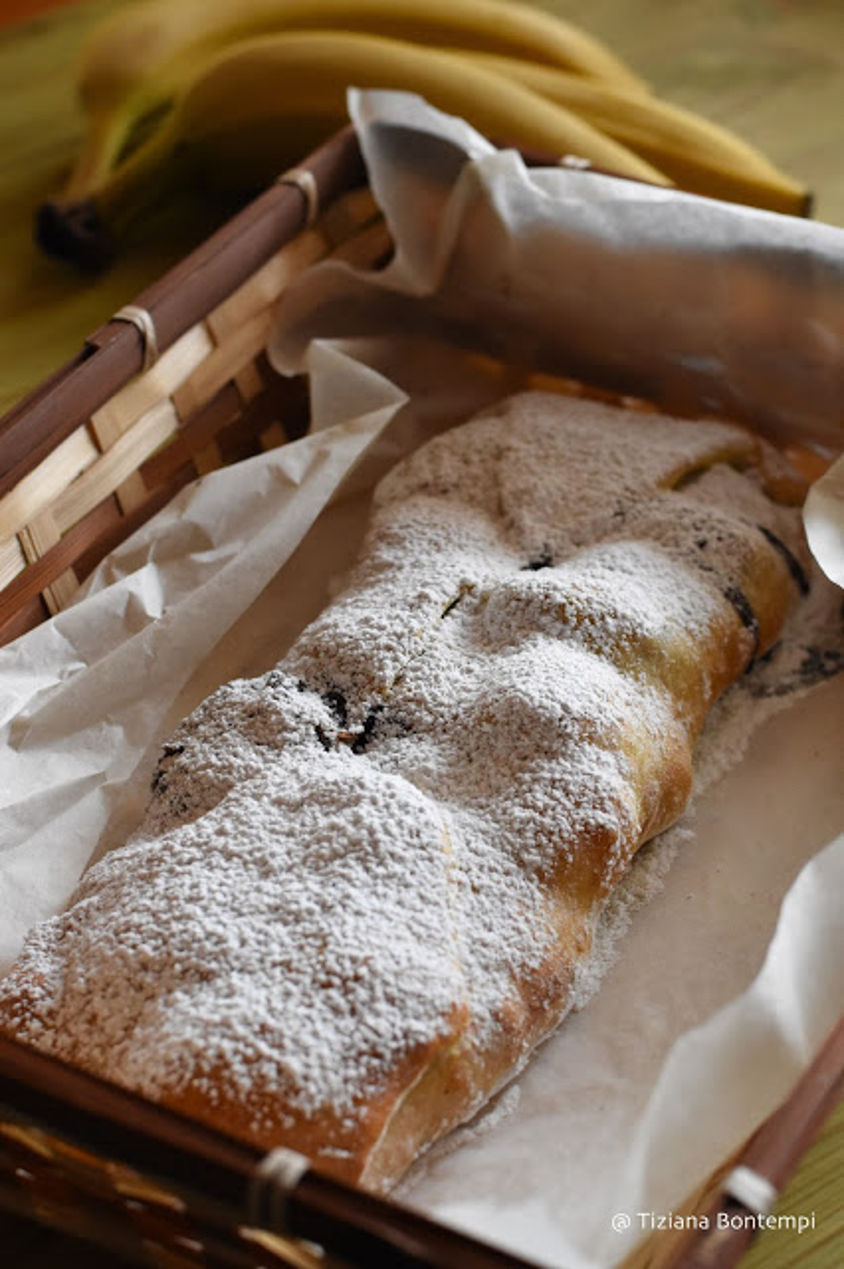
* **estimated width of the white band on basket at x=274, y=1188:** 0.008 m.
* **the yellow banana at x=310, y=104 width across:** 0.030 m.
* **longest extent of the banana stem at x=113, y=205:** 0.050 m.
* **the banana stem at x=113, y=205 - width:** 0.015 m.
* **nearer to lens (the yellow banana at x=310, y=104 / the white band on basket at x=274, y=1188):** The white band on basket.
